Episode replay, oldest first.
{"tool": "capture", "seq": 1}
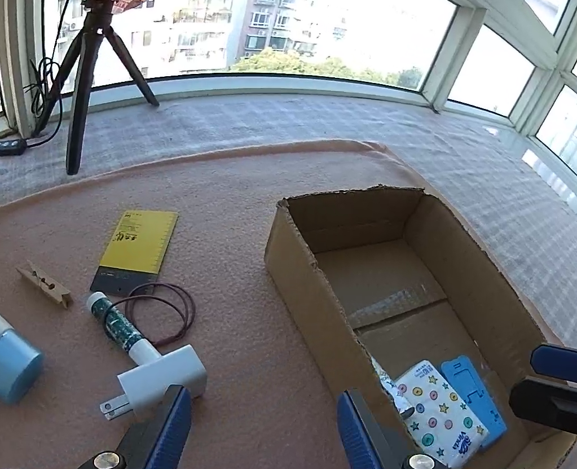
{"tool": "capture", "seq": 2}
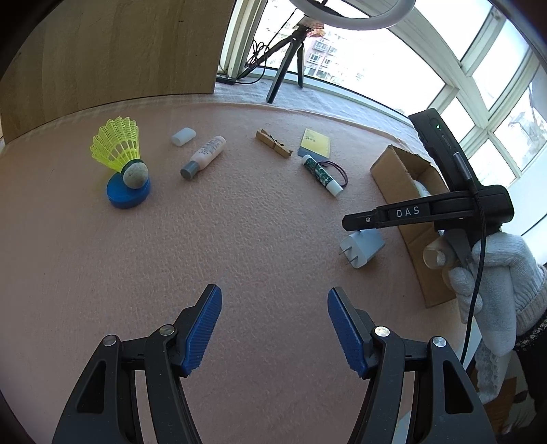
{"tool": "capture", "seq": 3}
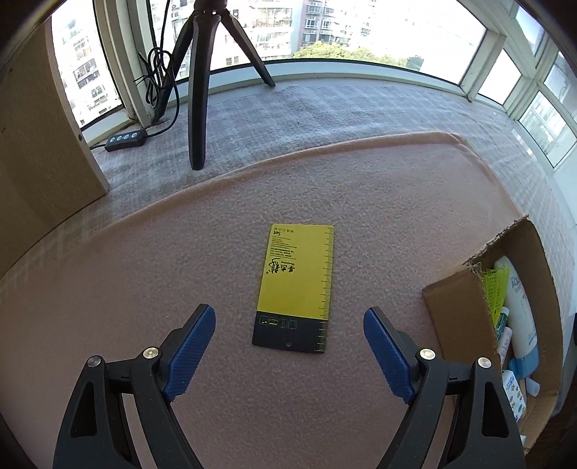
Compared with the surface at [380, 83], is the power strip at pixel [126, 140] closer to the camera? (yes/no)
yes
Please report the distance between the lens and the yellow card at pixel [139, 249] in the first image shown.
26.4 cm
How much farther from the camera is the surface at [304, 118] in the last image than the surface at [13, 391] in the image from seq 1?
10.3 cm
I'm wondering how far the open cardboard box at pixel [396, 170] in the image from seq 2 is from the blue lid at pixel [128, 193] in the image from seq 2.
35.3 cm
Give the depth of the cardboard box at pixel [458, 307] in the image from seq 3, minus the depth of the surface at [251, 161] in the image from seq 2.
-13.8 cm
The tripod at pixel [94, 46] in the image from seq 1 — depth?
29.7 cm
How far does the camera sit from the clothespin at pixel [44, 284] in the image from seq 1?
20.8 cm
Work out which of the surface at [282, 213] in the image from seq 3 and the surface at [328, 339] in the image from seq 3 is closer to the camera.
the surface at [328, 339] in the image from seq 3
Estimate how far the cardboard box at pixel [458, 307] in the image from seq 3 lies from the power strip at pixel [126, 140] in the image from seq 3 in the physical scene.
38.3 cm
